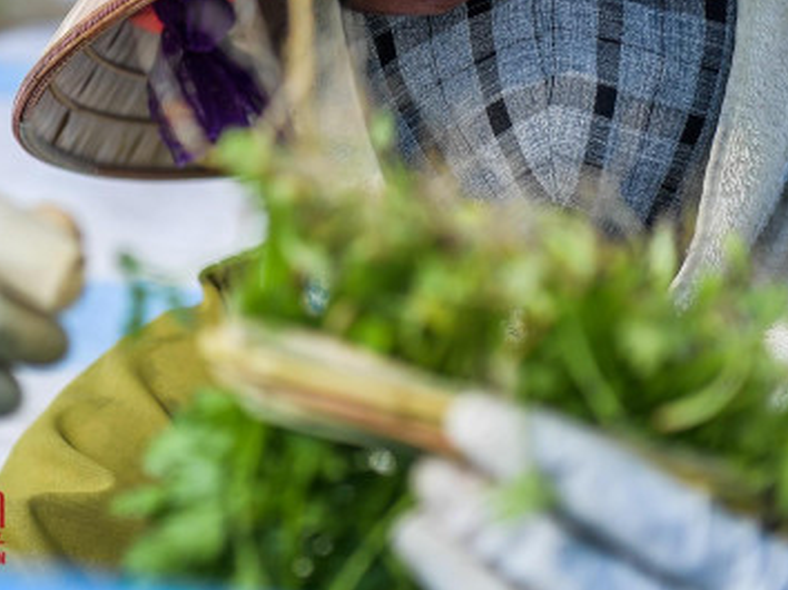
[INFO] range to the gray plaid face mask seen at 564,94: 35 in
